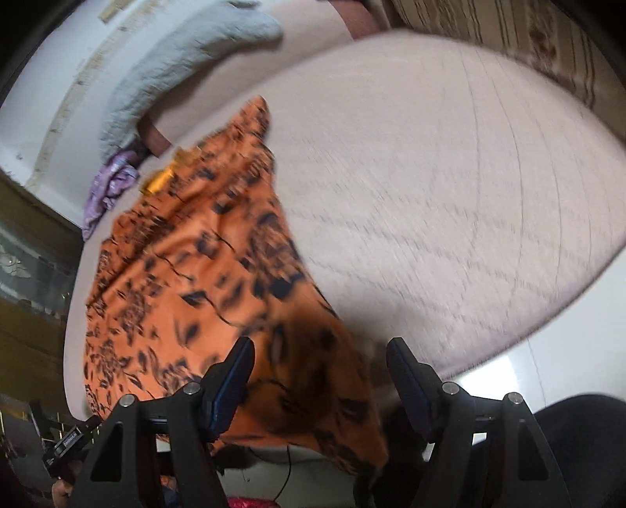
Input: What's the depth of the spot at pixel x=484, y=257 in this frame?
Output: About 120 mm.
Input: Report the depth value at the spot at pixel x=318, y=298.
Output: Close to 146 mm.
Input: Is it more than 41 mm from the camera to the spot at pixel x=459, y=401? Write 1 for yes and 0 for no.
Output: 1
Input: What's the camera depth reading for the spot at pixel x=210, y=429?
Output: Depth: 60 mm.
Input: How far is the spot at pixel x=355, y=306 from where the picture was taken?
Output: Maybe 143 mm.
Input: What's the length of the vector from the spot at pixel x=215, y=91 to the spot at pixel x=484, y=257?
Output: Just about 725 mm.
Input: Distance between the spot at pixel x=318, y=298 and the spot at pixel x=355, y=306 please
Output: About 23 mm.
